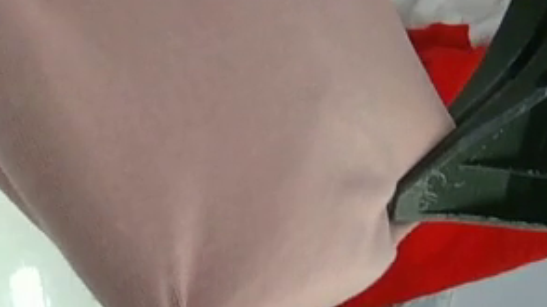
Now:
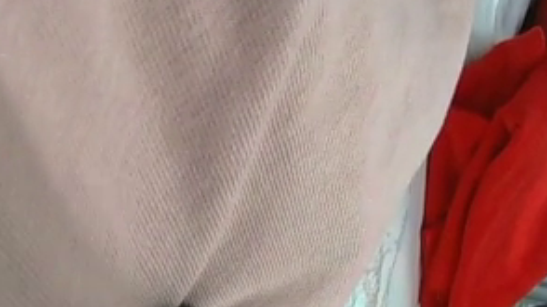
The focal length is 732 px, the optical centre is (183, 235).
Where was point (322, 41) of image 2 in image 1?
out of view
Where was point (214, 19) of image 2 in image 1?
out of view
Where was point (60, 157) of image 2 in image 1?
out of view
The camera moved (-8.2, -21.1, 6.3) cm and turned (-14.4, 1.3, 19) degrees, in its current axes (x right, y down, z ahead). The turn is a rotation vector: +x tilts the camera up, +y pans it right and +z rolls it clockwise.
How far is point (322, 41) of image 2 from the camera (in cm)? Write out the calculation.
Match in image 1: out of view, so can't triangulate
Estimated depth ≈ 16.7 cm
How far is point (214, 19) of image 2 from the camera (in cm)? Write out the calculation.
Match in image 1: out of view, so can't triangulate
Estimated depth ≈ 14.2 cm
